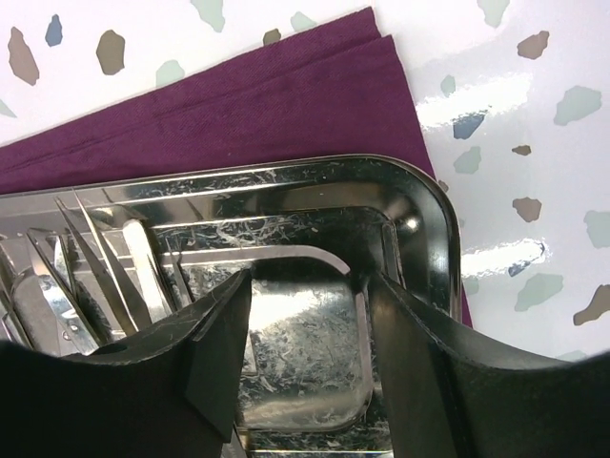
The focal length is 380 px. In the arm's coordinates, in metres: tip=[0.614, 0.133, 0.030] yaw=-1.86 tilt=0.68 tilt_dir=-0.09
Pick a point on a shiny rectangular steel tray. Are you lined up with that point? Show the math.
Shiny rectangular steel tray: pixel (312, 224)
Where the gripper would land if lowered vertically: (311, 275)
Gap right in the picture: about 0.001 m
Gap up in the picture: about 0.022 m
Picture right, in the arm's axes = (cos(yaw), sin(yaw)) = (cos(-1.86), sin(-1.86)) = (-0.285, -0.958)
Picture up, in the arm's axes = (-sin(yaw), cos(yaw)) = (0.958, -0.285)
Move = gap right * picture right + gap up * picture up = 0.001 * (-0.285, -0.958) + 0.022 * (0.958, -0.285) = (0.021, -0.007) m
Goal = tip + move = (0.614, 0.133) + (0.021, -0.007) = (0.635, 0.126) m
Distance to move = sqrt(0.021^2 + (-0.007)^2) = 0.022 m
Lined up (within 0.02 m)? 0.022 >= 0.02, so no
